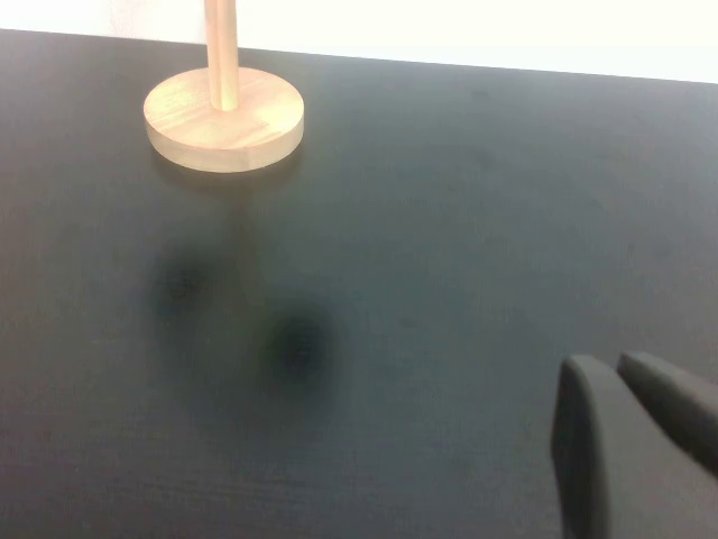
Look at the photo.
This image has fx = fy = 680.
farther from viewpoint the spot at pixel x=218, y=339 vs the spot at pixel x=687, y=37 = spot at pixel x=687, y=37
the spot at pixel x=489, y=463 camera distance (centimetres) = 27
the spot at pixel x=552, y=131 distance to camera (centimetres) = 48
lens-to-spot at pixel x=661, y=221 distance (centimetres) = 40
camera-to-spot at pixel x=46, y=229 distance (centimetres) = 37
